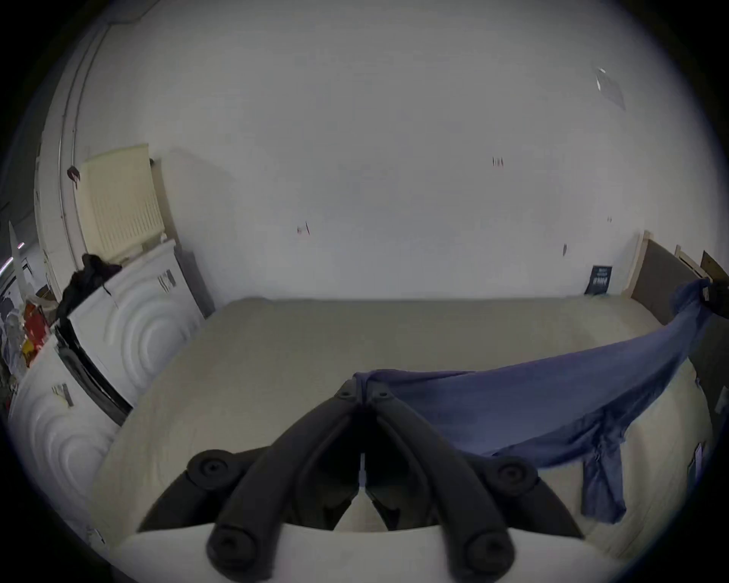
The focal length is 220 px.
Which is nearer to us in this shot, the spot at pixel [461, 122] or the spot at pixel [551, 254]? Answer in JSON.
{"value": "spot at pixel [461, 122]"}
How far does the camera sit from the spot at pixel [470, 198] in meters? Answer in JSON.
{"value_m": 0.574}
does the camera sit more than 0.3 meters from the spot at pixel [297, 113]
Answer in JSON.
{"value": true}
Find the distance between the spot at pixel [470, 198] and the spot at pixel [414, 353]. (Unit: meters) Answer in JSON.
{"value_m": 0.498}
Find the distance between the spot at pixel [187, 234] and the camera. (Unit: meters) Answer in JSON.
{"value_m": 0.761}
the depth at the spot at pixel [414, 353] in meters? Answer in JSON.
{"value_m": 0.580}
